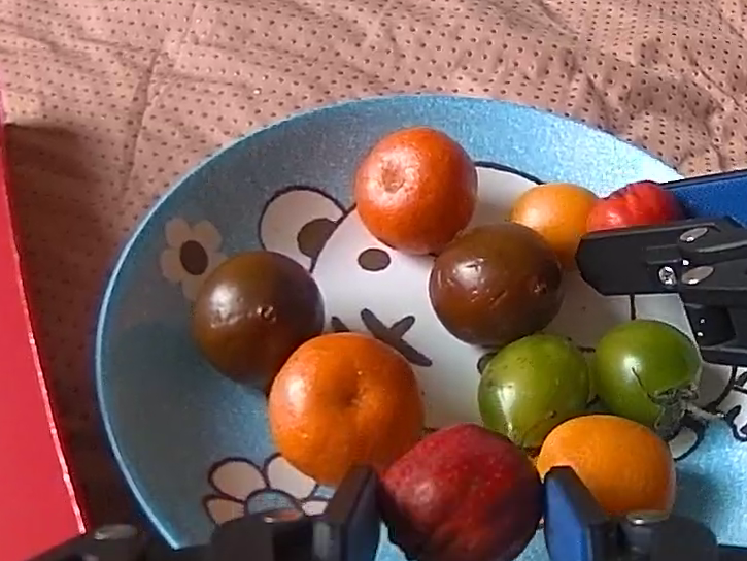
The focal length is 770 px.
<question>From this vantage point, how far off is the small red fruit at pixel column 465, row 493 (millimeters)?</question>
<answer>142 mm</answer>
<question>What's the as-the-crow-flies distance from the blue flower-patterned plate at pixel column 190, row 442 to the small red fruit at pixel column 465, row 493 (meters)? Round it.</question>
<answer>0.08 m</answer>
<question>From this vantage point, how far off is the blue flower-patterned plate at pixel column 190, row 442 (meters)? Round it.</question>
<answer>0.19 m</answer>
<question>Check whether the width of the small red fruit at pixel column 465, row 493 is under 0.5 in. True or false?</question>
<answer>false</answer>
